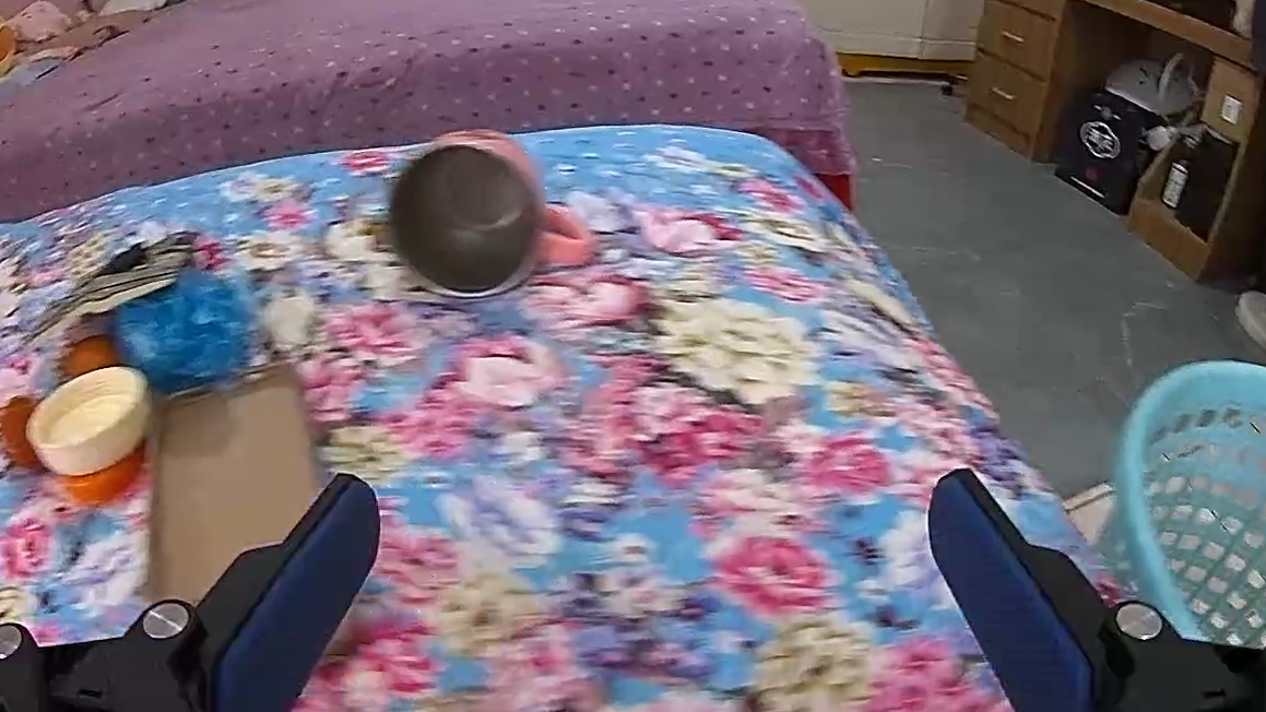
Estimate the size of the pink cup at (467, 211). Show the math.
Actual span ≈ 8.0 cm
Edges: (420, 151), (523, 282)
Span in pixels = √((523 − 420)² + (282 − 151)²) = 167 px
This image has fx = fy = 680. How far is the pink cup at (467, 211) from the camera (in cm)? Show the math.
Distance from the camera = focal length × actual span / span in pixels = 680 × 8.0 / 167 = 32.6 cm
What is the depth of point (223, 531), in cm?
19.6
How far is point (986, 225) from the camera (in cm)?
149.7
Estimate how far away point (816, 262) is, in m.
0.35
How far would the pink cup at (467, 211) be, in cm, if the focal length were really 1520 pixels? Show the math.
Distance from the camera = focal length × actual span / span in pixels = 1520 × 8.0 / 167 = 72.8 cm
